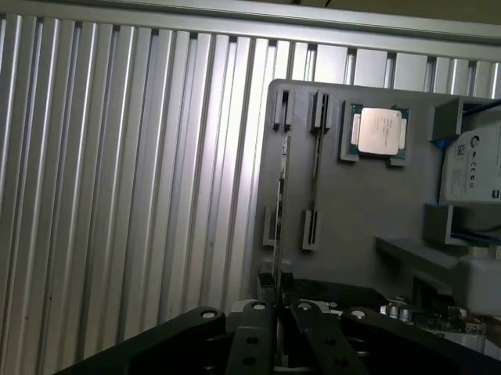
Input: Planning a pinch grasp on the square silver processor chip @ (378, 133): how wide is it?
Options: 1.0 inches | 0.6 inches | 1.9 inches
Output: 1.9 inches
